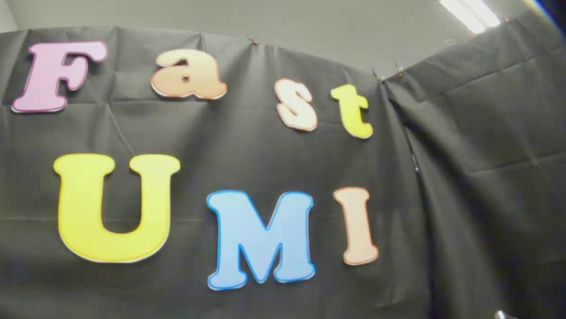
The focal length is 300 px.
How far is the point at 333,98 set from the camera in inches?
51.43

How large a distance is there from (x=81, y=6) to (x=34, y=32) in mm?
1499

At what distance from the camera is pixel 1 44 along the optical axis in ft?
2.113

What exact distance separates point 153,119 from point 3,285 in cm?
72.4

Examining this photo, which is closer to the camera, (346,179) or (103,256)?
(103,256)

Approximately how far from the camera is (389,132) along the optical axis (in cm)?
140.0

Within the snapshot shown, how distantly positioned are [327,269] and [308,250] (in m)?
0.112

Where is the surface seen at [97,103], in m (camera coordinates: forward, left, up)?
(0.789, 0.569, 0.231)

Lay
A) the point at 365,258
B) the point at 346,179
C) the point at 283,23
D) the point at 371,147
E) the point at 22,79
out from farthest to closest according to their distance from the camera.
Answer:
the point at 283,23 > the point at 371,147 > the point at 346,179 > the point at 365,258 > the point at 22,79

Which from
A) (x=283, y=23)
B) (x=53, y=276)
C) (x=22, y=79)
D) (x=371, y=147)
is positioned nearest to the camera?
(x=53, y=276)

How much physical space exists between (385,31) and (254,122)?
2.243 metres

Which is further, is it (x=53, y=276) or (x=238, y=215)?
(x=238, y=215)

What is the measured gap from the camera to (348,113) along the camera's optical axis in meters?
1.319

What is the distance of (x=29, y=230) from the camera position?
1.682 feet

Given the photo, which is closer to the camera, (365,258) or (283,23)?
(365,258)

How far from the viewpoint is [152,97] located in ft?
2.908

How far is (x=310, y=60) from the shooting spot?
4.366ft

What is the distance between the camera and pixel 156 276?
65.7cm

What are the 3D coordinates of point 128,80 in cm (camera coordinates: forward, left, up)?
(86.6, 49.2, 32.7)

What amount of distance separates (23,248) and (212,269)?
0.535m

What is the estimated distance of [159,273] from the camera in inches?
26.20

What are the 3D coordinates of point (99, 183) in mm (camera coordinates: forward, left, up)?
(675, 491, -65)

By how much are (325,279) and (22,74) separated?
4.349ft
